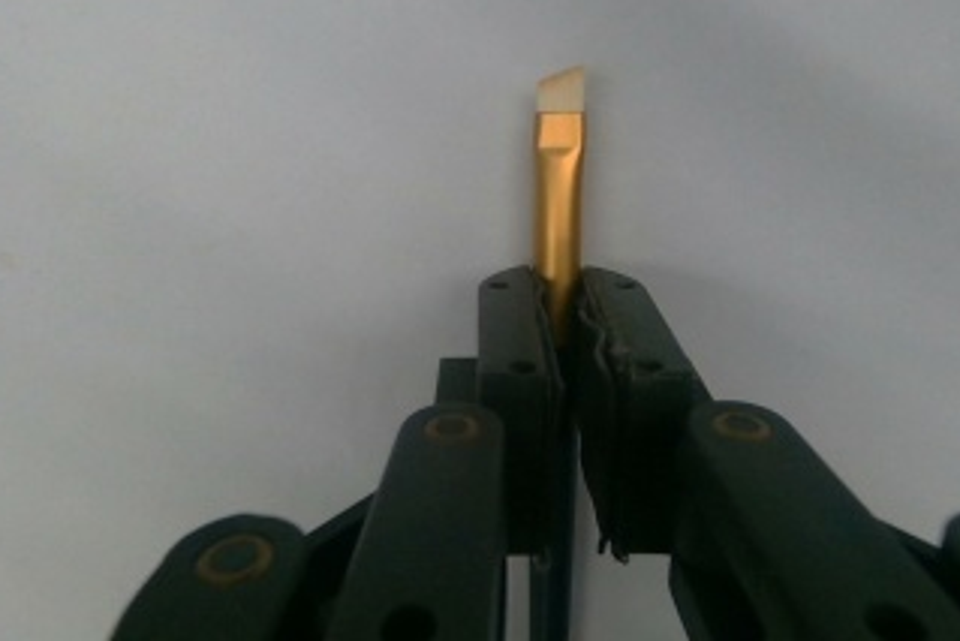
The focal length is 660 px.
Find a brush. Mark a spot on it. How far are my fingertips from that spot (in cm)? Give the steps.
Where the fingertips would meet: pixel (550, 317), depth: about 11.2 cm
Brush: pixel (555, 197), depth: about 10.0 cm
Forward = object depth - fingertip depth = 10.0 - 11.2 = -1.2 cm
Right of the fingertips: about 0.0 cm
Down from the fingertips: about -1.9 cm
Straight-line distance = sqrt(forward^2 + right^2 + down^2) = sqrt((-1.2)^2 + 0.0^2 + (-1.9)^2) = 2.2 cm
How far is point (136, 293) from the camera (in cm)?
10.9
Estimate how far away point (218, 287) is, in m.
0.109
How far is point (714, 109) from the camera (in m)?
0.105
